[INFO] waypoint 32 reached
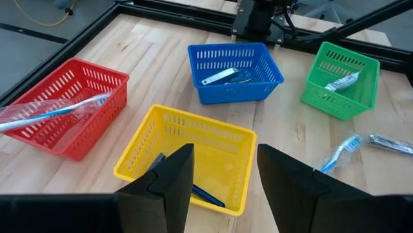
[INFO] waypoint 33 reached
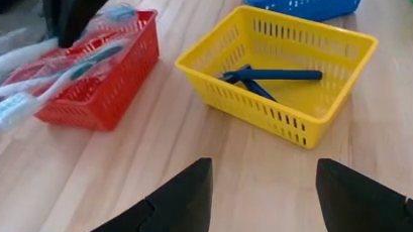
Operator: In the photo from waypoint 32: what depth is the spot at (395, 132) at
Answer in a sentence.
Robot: Along the camera's viewing axis, the spot at (395, 132) is 37.7 cm out.
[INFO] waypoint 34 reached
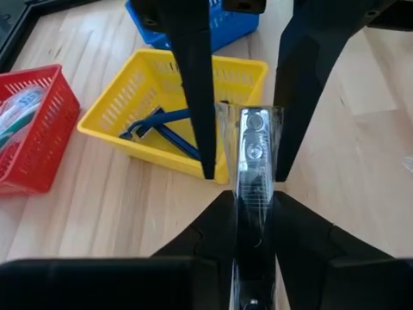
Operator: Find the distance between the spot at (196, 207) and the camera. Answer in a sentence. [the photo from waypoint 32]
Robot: From the look of it, the spot at (196, 207) is 27.3 cm from the camera.
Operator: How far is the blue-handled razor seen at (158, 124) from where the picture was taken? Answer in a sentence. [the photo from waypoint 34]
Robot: The depth of the blue-handled razor seen at (158, 124) is 28.8 cm.
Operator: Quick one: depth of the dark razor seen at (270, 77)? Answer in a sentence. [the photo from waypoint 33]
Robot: Along the camera's viewing axis, the dark razor seen at (270, 77) is 32.1 cm out.
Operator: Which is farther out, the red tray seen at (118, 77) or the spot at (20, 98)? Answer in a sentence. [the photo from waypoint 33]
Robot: In terms of distance to the camera, between the red tray seen at (118, 77) and the spot at (20, 98) the larger belongs to the red tray seen at (118, 77).
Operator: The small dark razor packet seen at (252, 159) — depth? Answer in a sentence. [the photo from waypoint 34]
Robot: The depth at the small dark razor packet seen at (252, 159) is 9.8 cm.
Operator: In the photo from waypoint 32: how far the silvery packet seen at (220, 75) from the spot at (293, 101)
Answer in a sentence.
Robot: The real-world distance between the silvery packet seen at (220, 75) and the spot at (293, 101) is approximately 15.1 cm.
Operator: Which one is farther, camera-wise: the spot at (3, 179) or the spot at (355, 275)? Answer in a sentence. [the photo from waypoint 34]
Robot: Between the spot at (3, 179) and the spot at (355, 275), the object deeper in the scene is the spot at (3, 179).
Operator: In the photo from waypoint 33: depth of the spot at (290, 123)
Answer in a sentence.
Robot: The distance from the camera to the spot at (290, 123) comes out to 25.6 cm.
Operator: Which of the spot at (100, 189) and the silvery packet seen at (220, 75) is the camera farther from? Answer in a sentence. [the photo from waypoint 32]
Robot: Depth comparison of the spot at (100, 189) and the silvery packet seen at (220, 75): the farther is the silvery packet seen at (220, 75).
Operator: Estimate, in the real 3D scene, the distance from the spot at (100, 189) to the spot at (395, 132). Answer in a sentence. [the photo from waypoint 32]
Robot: The actual distance between the spot at (100, 189) and the spot at (395, 132) is close to 50.0 cm.
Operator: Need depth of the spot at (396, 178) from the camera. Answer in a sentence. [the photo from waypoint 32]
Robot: The spot at (396, 178) sits 32.2 cm from the camera.
